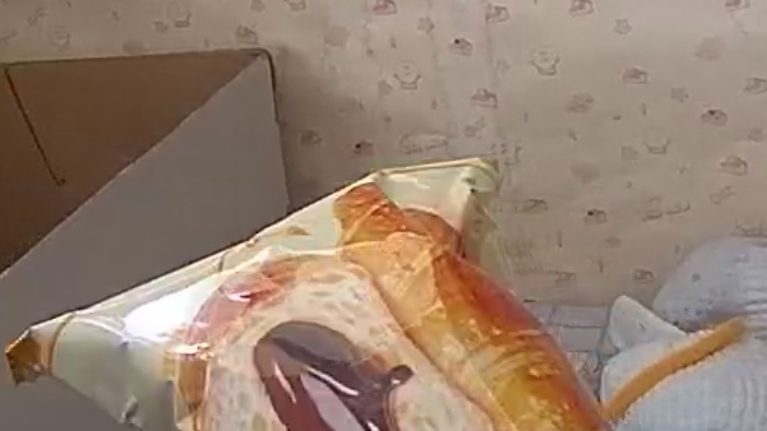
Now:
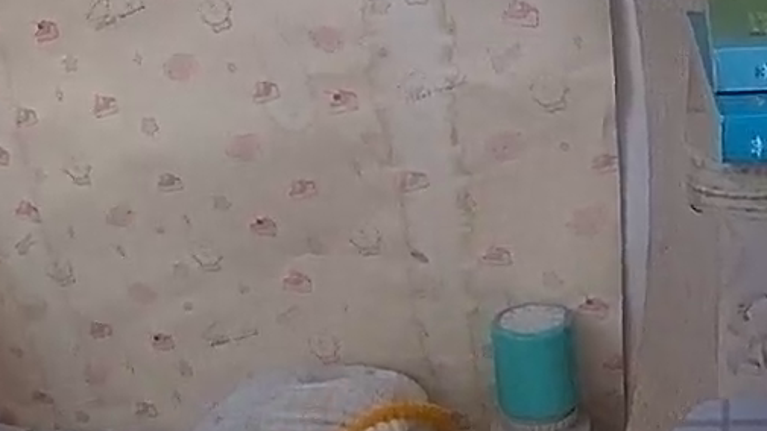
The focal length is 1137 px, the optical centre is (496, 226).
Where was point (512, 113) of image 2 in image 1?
out of view
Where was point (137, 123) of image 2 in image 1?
[610, 23]
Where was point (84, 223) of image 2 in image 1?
[541, 110]
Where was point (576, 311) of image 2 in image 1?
out of view
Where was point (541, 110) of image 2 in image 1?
out of view
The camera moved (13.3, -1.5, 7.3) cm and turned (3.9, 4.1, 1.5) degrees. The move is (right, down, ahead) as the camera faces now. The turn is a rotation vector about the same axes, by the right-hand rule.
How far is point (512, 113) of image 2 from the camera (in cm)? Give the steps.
Match in image 1: out of view, so can't triangulate
Estimated depth ~ 34.7 cm
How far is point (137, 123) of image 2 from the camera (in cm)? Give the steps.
Match in image 1: (610, 23)
Lens distortion: too large to triangulate
Estimated depth ~ 36.9 cm
